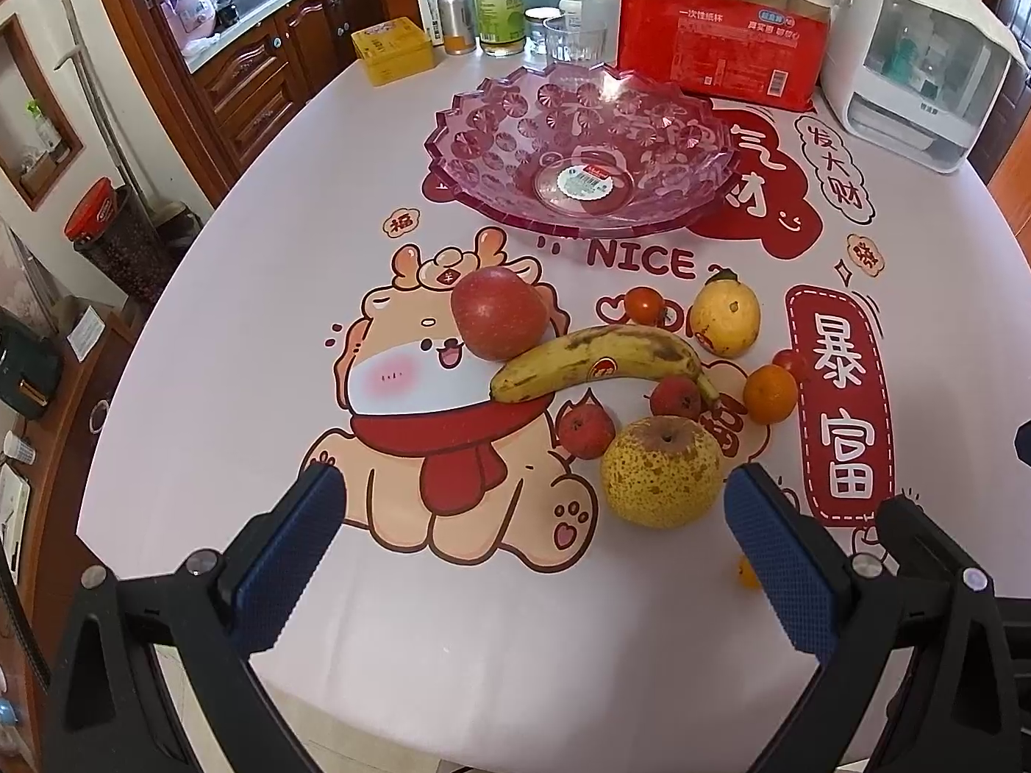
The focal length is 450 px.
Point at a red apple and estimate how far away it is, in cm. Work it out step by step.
Position in the image: (497, 310)
Opposite edges: (477, 270), (519, 354)
Size in pixels = √((519 - 477)² + (354 - 270)²) = 94 px
True size ≈ 6.1 cm
Depth = focal length × true size / size in pixels = 450 × 6.1 / 94 = 29.2 cm
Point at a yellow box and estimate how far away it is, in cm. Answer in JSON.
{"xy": [395, 51], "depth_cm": 54.2}
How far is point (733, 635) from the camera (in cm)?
22.0
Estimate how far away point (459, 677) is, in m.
0.22
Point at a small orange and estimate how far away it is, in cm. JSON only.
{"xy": [771, 390], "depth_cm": 26.9}
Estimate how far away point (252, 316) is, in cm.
36.4
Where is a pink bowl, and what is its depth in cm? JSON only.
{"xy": [562, 151], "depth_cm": 44.6}
